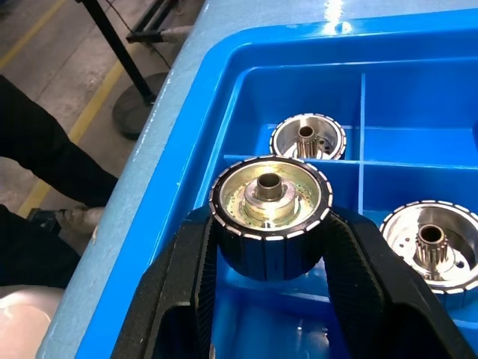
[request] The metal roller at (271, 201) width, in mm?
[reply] About 30 millimeters.
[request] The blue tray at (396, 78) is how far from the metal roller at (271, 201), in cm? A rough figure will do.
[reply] About 11 centimeters.
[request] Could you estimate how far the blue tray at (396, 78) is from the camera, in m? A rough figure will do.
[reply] About 0.15 meters.
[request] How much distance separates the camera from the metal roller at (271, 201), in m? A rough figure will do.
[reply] About 0.08 meters.
